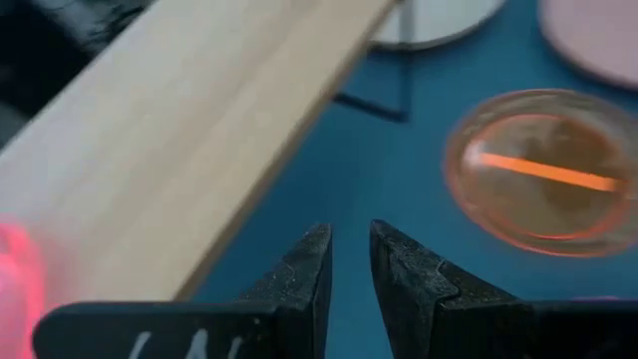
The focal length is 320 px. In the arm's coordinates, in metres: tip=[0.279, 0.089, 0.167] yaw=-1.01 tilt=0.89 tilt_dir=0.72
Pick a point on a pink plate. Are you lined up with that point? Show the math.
Pink plate: at (590, 26)
Going straight down, the gripper lands at: (378, 313)
Gap right in the picture ≈ 0.241 m
Gap up in the picture ≈ 0.263 m
Picture right, in the arm's axes = (cos(yaw), sin(yaw)) = (cos(-1.01), sin(-1.01)) = (0.532, -0.847)
Picture up, in the arm's axes = (-sin(yaw), cos(yaw)) = (0.847, 0.532)
Move = gap right × picture right + gap up × picture up = 0.241 × (0.532, -0.847) + 0.263 × (0.847, 0.532) = (0.351, -0.064) m
Goal = tip + move = (0.279, 0.089) + (0.351, -0.064) = (0.630, 0.025) m
Length of the move = √(0.351² + (-0.064)²) = 0.357 m
Lined up (within 0.02 m)? 0.357 ≥ 0.02, so no
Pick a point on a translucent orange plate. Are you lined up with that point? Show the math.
Translucent orange plate: at (541, 166)
Going straight down, the gripper lands at: (378, 313)
Gap right in the picture ≈ 0.153 m
Gap up in the picture ≈ 0.114 m
Picture right, in the arm's axes = (cos(yaw), sin(yaw)) = (cos(-1.01), sin(-1.01)) = (0.532, -0.847)
Picture up, in the arm's axes = (-sin(yaw), cos(yaw)) = (0.847, 0.532)
Move = gap right × picture right + gap up × picture up = 0.153 × (0.532, -0.847) + 0.114 × (0.847, 0.532) = (0.178, -0.069) m
Goal = tip + move = (0.279, 0.089) + (0.178, -0.069) = (0.457, 0.020) m
Length of the move = √(0.178² + (-0.069)²) = 0.191 m
Lined up (within 0.02 m)? 0.191 ≥ 0.02, so no
